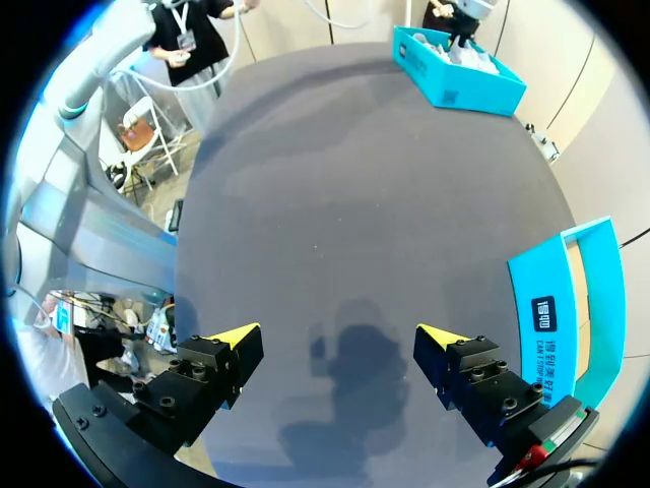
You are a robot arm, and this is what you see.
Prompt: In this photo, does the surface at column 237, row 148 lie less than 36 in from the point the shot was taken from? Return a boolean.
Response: true

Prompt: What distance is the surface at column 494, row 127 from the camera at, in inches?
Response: 15.3 in from the camera.

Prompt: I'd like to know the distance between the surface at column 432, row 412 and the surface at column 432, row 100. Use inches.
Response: About 26.4 in, straight-line.

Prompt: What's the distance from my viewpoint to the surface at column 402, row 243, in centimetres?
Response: The surface at column 402, row 243 sits about 32.7 cm away.

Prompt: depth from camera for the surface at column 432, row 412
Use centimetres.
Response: 24.2 cm, roughly.

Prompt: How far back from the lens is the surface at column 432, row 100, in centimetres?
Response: About 41.2 cm from the camera.

